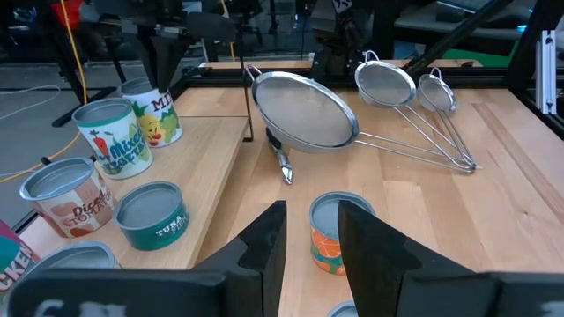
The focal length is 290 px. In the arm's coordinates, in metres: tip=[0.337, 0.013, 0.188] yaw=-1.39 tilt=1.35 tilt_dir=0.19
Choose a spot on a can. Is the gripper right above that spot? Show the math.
Can: at (104, 119)
Going straight down, the gripper lands: below the image
Offset right in the image ≈ -0.223 m
Offset up in the image ≈ 0.221 m
Image right, in the arm's axes = (cos(yaw), sin(yaw)) = (cos(-1.39), sin(-1.39)) = (0.180, -0.984)
Image up, in the arm's axes = (-sin(yaw), cos(yaw)) = (0.984, 0.180)
Move = offset right × image right + offset up × image up = -0.223 × (0.180, -0.984) + 0.221 × (0.984, 0.180) = (0.177, 0.259) m
Goal = tip + move = (0.337, 0.013) + (0.177, 0.259) = (0.514, 0.272) m
Distance to move = √(0.177² + 0.259²) = 0.314 m
Lined up (within 0.02 m)? 0.314 ≥ 0.02, so no
